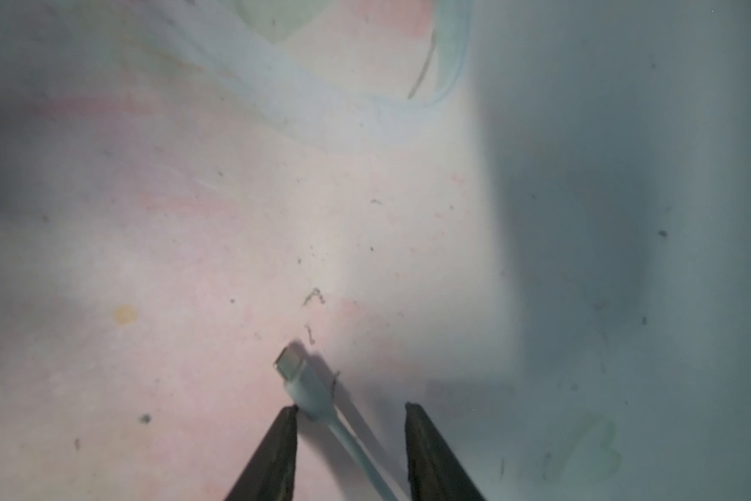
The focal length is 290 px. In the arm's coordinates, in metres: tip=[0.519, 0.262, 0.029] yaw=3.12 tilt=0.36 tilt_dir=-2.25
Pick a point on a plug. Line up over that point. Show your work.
Plug: at (290, 365)
Where the gripper would land: (339, 401)
Offset right in the image ≈ -0.017 m
Offset up in the image ≈ 0.015 m
Image right, in the arm's axes = (cos(yaw), sin(yaw)) = (cos(3.12), sin(3.12)) = (-1.000, 0.022)
Image up, in the arm's axes = (-sin(yaw), cos(yaw)) = (-0.022, -1.000)
Move = offset right * image right + offset up * image up = -0.017 * (-1.000, 0.022) + 0.015 * (-0.022, -1.000) = (0.017, -0.015) m
New position = tip + move = (0.519, 0.262) + (0.017, -0.015) = (0.536, 0.247) m
Length of the move = sqrt(0.017^2 + (-0.015)^2) = 0.023 m
Already lined up (within 0.02 m)? 0.023 >= 0.02, so no
